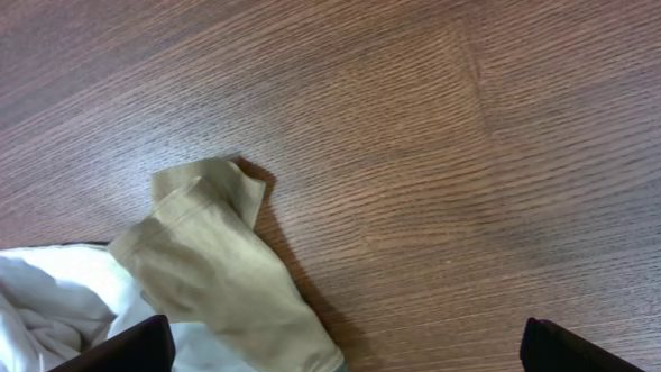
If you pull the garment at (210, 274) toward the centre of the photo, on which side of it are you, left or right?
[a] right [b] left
a
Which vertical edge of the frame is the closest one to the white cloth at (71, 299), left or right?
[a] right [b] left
b
